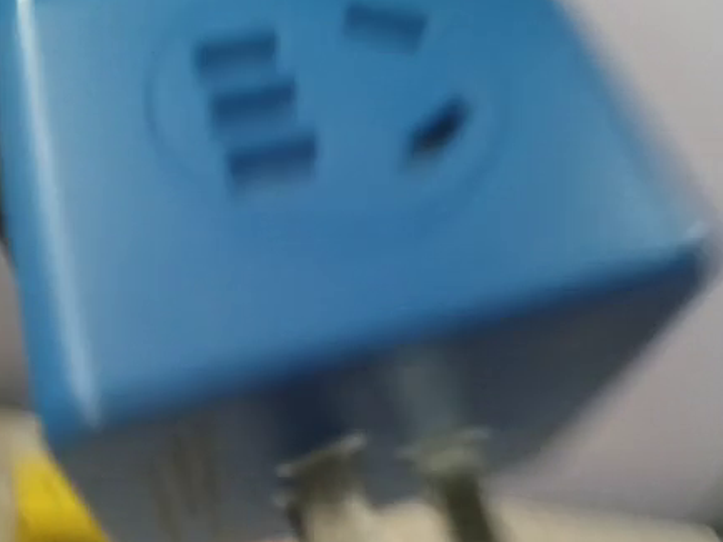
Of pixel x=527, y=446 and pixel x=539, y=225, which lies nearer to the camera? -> Pixel x=539, y=225 is closer to the camera.
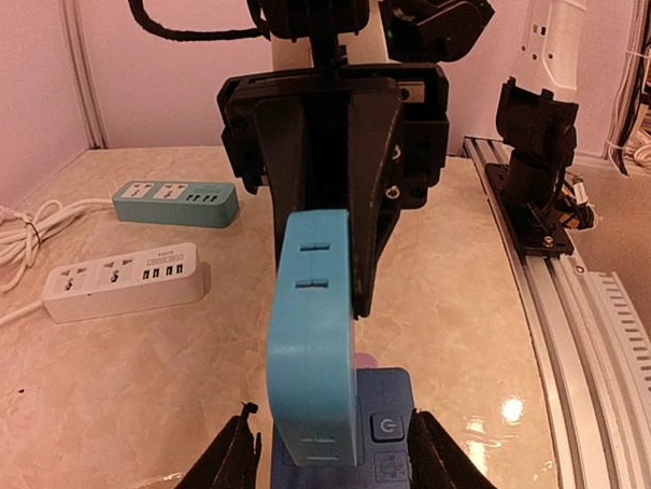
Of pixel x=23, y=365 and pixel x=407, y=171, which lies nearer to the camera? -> Pixel x=407, y=171 is closer to the camera.
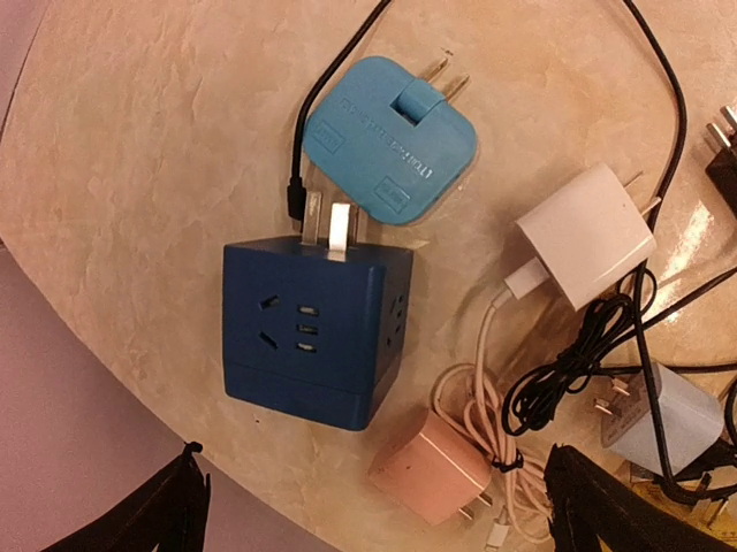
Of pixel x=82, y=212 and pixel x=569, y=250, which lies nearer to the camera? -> Pixel x=569, y=250 is closer to the camera.
